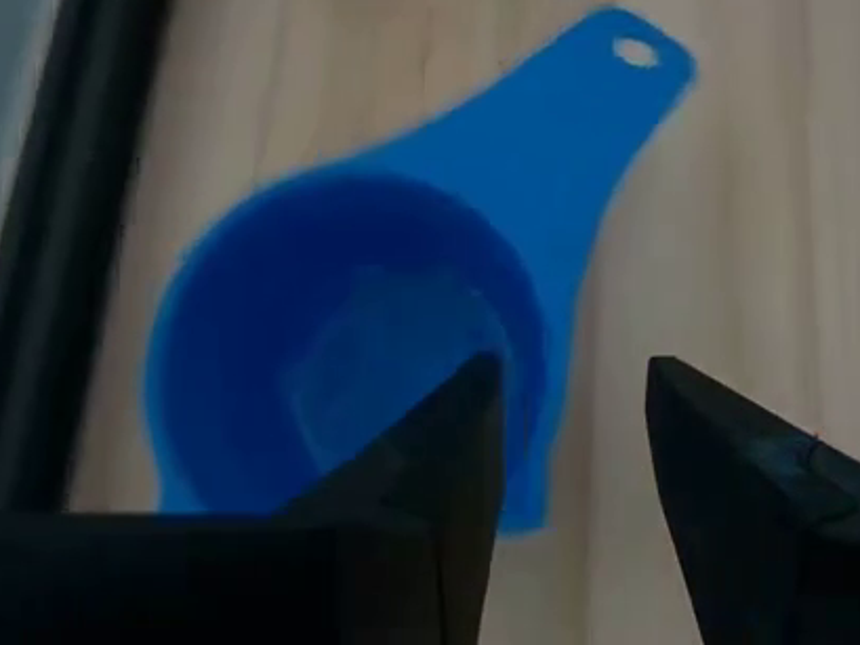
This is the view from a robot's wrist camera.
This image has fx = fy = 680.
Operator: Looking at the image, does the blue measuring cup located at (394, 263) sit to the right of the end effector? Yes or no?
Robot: No.
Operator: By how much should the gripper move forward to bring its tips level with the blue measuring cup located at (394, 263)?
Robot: 0.054 m.
